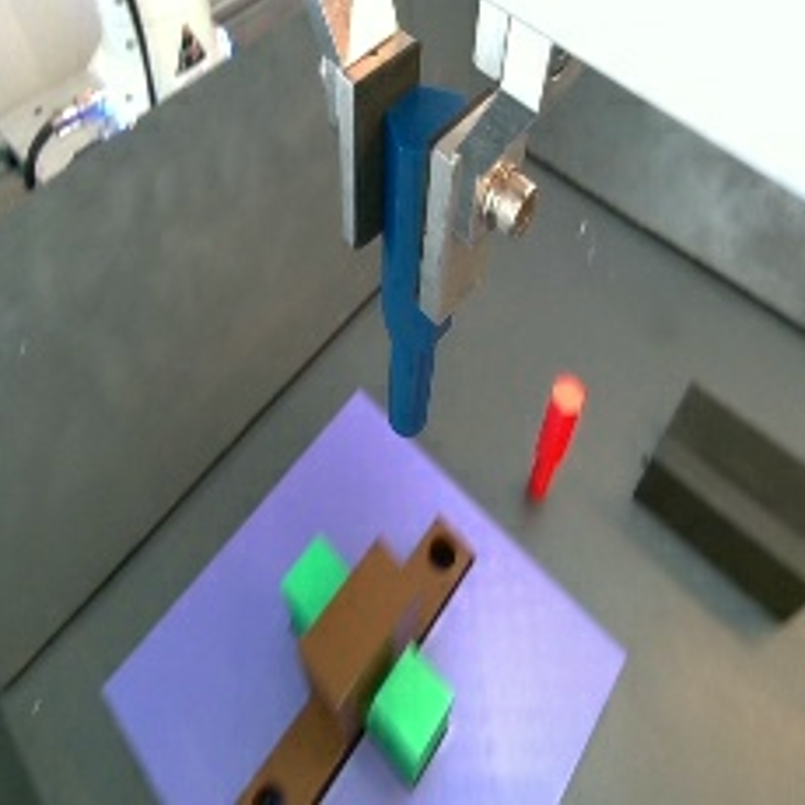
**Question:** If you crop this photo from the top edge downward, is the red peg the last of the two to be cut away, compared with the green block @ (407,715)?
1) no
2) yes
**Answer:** 1) no

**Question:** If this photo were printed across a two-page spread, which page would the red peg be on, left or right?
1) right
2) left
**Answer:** 1) right

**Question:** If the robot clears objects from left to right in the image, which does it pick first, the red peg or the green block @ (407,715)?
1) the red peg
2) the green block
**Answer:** 2) the green block

